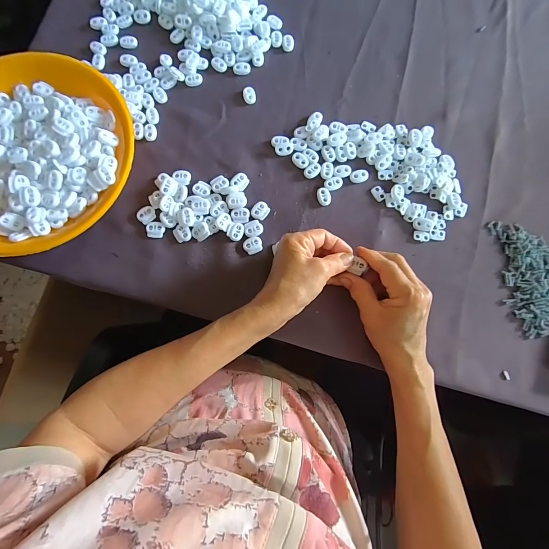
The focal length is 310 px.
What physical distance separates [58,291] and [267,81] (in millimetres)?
535

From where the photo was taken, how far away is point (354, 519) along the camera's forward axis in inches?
11.52

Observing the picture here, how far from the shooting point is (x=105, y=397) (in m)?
0.267

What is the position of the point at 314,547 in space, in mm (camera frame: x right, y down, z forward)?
(25, 179, 210)

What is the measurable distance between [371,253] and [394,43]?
31.4 centimetres

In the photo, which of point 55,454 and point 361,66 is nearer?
point 55,454

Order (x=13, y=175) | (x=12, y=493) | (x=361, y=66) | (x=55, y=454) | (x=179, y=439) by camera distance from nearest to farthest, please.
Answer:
(x=12, y=493)
(x=55, y=454)
(x=179, y=439)
(x=13, y=175)
(x=361, y=66)

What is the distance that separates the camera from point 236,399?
1.036 ft

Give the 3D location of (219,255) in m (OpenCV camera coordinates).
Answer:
(-0.066, -0.024, 0.360)

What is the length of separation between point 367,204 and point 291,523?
322 millimetres

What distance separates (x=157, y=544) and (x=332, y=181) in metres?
0.362

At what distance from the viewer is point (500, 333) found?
14.73 inches

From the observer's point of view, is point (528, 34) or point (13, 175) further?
point (528, 34)

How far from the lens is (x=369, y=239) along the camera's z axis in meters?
0.374

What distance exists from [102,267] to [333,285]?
26.6 cm

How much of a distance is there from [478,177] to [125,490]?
19.09 inches

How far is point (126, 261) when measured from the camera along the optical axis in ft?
1.150

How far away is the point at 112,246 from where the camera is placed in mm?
353

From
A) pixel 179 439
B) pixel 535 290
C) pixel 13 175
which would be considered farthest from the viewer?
pixel 535 290

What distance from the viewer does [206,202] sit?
0.361 meters

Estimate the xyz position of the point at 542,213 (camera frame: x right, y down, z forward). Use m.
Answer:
(0.329, -0.077, 0.397)

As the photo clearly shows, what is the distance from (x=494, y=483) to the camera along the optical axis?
705mm

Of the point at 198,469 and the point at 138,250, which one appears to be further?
the point at 138,250
